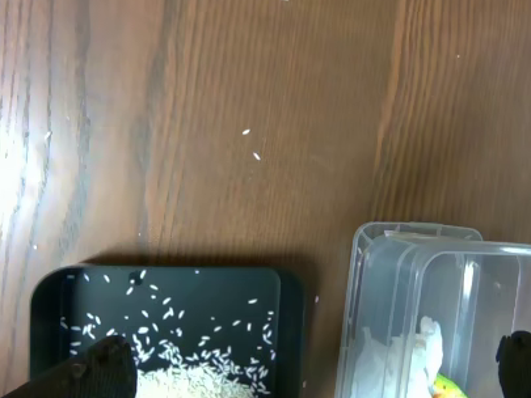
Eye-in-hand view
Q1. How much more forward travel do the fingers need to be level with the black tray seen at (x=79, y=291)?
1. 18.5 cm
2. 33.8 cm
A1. 1.

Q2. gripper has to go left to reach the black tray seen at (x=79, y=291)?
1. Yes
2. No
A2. 1.

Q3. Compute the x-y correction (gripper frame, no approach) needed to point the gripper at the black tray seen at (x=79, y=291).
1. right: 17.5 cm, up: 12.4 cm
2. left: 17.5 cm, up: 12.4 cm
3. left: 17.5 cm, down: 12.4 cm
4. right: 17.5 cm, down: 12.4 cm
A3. 3.

